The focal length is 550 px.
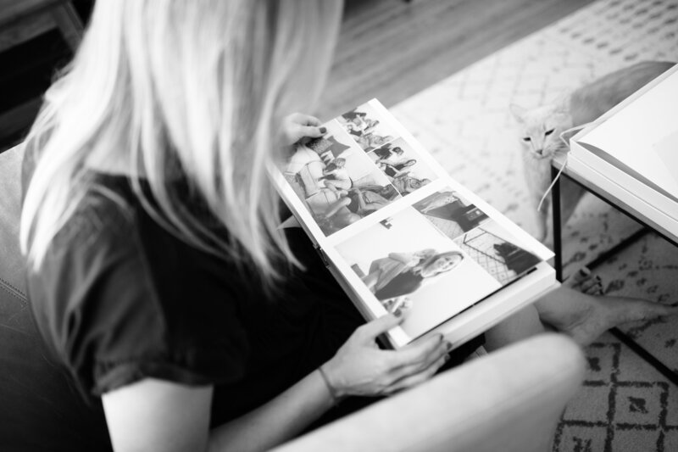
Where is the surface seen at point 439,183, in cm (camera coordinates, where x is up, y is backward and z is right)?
(6, -83, 15)

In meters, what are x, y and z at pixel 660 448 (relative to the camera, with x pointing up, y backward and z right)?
(-0.41, -1.02, 0.59)

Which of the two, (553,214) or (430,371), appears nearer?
(430,371)

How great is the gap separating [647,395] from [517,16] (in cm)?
156

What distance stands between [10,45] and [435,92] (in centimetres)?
157

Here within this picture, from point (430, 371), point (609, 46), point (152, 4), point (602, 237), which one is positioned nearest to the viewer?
point (152, 4)

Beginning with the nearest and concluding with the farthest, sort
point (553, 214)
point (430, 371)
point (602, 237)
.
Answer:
point (430, 371) < point (553, 214) < point (602, 237)

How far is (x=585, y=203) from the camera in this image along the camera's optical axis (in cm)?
150

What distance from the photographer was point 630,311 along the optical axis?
1133 mm

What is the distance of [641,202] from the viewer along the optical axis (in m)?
0.78

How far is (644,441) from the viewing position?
103 centimetres

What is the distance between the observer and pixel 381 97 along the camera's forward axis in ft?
6.58

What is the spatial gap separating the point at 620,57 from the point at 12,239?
6.08ft

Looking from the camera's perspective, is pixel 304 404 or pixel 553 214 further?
pixel 553 214

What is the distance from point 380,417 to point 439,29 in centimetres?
204

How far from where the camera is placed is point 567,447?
106 cm

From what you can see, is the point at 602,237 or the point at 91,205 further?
the point at 602,237

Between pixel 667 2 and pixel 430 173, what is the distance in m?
1.72

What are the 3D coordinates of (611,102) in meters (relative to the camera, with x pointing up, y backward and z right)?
(0.27, -1.20, 0.60)

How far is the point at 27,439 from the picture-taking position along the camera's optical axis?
0.69 m

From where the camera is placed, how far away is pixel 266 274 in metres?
0.62

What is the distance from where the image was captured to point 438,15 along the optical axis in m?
2.30

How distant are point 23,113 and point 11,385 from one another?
1.68m
